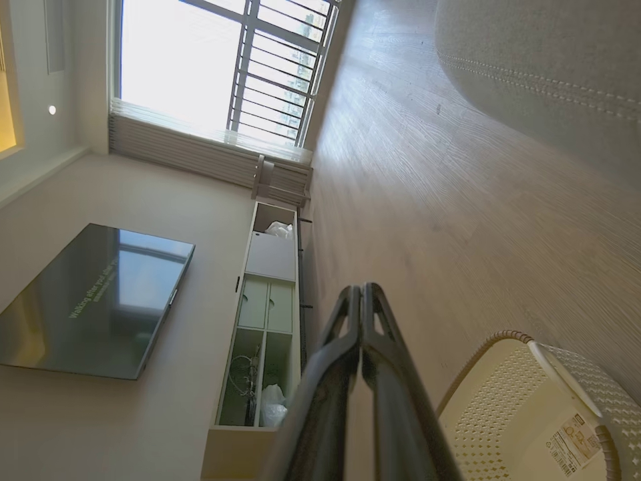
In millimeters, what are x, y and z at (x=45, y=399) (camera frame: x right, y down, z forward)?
(-1286, 746, 1647)

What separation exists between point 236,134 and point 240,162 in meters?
0.346

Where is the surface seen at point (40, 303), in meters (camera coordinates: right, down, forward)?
(-1.553, 0.352, 1.979)

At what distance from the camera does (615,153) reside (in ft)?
0.500

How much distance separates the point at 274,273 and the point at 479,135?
1.496m

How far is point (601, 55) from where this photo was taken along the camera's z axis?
14.3 centimetres

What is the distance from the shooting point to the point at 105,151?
3.652 m

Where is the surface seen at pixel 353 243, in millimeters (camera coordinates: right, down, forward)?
(166, 17, 1651)

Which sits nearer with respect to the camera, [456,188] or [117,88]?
[456,188]

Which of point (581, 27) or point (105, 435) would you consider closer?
point (581, 27)

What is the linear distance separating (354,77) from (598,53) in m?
2.474

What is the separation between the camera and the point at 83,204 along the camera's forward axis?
2.935 metres

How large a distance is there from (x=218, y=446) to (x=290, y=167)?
2.655 meters

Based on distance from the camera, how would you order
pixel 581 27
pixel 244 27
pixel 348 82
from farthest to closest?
pixel 244 27, pixel 348 82, pixel 581 27

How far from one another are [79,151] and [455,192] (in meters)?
3.937

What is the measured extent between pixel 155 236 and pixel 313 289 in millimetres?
1388

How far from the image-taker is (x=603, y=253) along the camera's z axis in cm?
44.0

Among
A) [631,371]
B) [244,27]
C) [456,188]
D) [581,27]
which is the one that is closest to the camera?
[581,27]

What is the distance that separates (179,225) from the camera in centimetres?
294.5

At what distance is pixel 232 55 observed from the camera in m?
3.406

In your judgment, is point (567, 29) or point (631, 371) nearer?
point (567, 29)

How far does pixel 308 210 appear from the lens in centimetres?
321.6

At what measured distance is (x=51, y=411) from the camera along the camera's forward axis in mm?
1616
